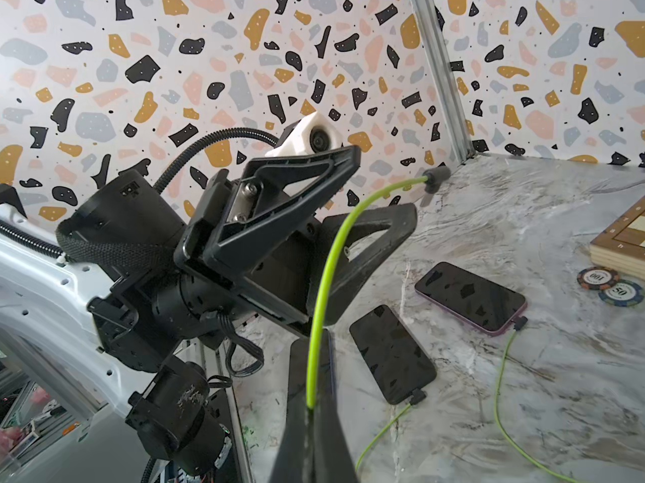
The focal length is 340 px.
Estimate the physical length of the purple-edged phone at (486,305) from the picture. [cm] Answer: 14.4
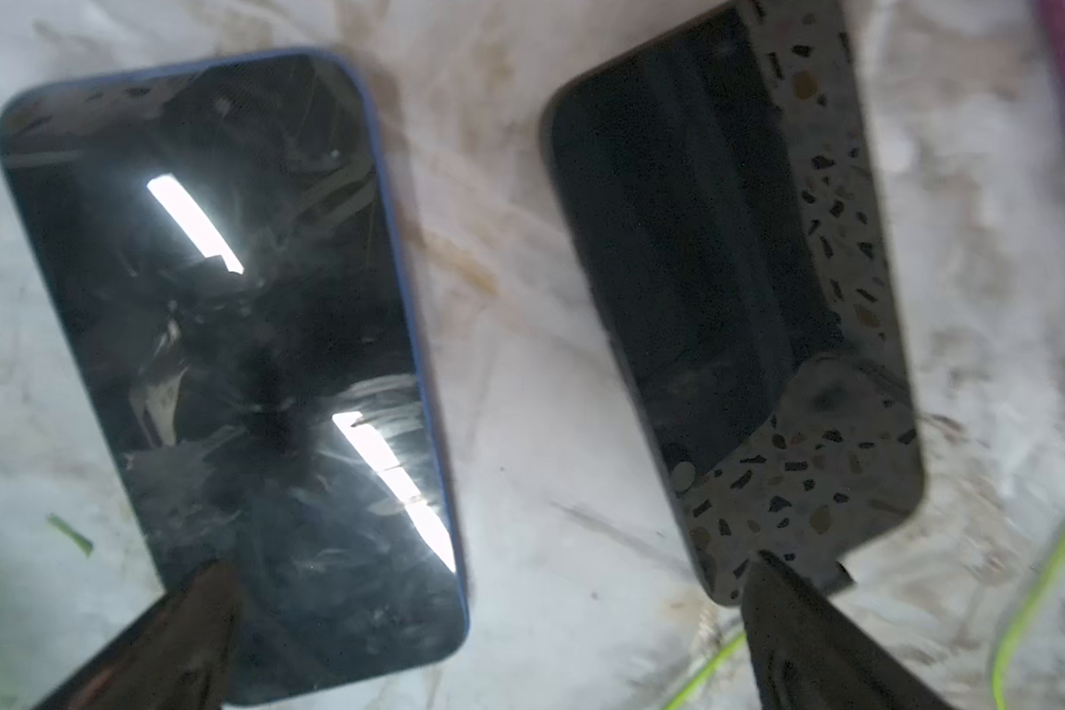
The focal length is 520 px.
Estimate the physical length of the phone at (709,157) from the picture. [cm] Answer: 14.5
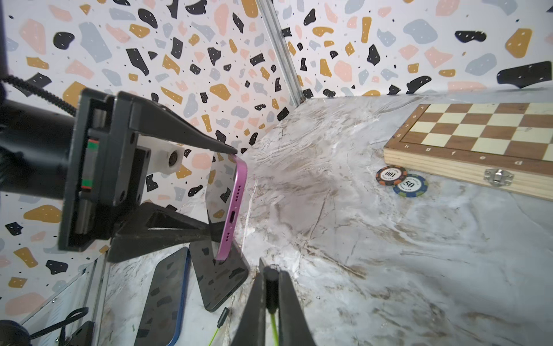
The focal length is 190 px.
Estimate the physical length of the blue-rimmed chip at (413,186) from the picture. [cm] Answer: 3.9
